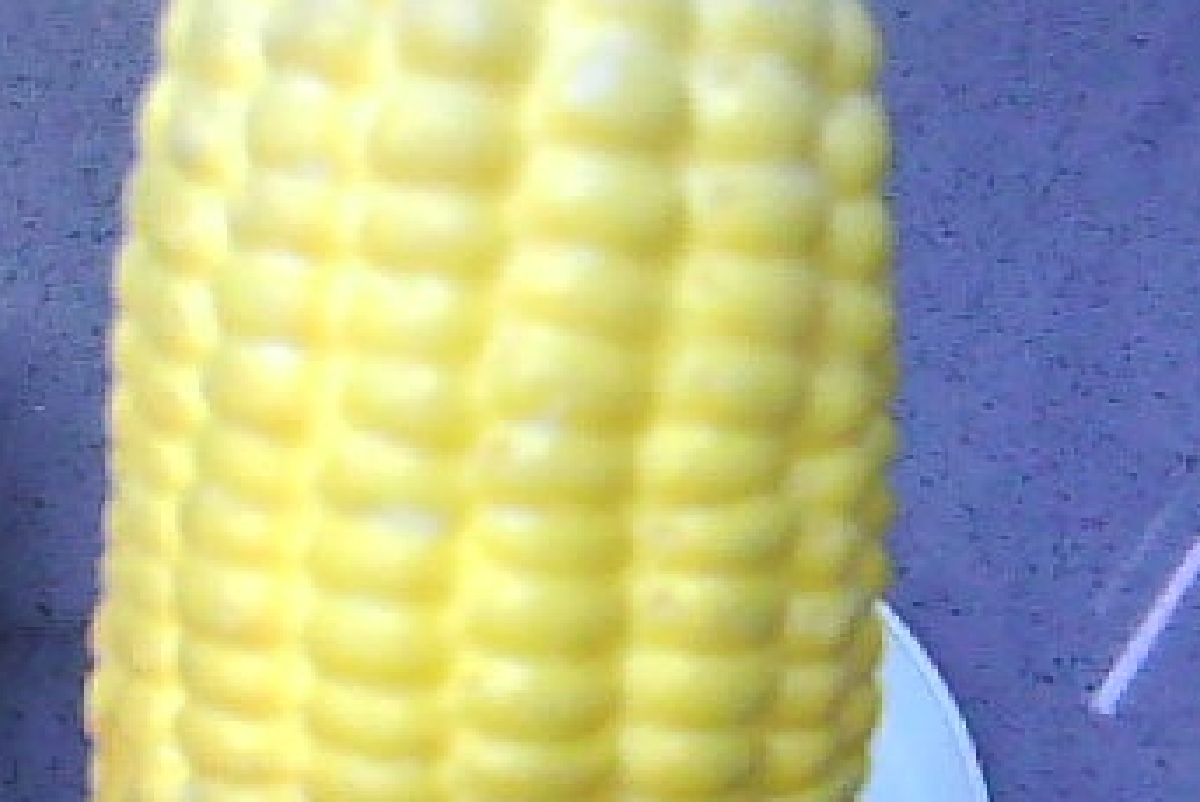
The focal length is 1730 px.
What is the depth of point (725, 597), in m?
0.09
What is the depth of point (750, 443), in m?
0.09
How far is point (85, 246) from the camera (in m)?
0.52
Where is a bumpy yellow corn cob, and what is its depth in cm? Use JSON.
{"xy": [484, 705], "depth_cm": 8.4}
